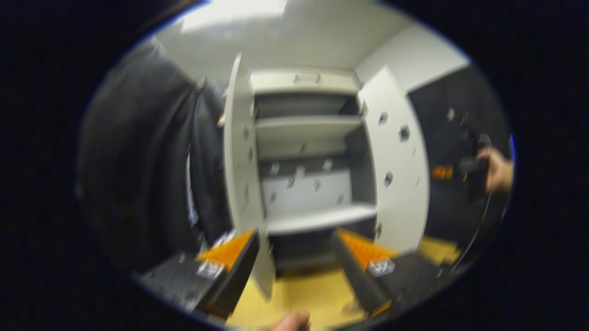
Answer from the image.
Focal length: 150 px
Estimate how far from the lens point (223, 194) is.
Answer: about 771 mm
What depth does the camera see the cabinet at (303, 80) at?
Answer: about 545 mm
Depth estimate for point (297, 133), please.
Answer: about 700 mm
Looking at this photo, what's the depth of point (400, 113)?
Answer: about 337 mm
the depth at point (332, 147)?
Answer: about 802 mm
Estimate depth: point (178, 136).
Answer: about 610 mm
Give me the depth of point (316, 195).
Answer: about 769 mm
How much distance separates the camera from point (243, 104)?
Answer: about 343 mm
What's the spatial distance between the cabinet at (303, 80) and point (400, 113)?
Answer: about 434 mm
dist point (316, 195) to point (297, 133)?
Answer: about 383 mm
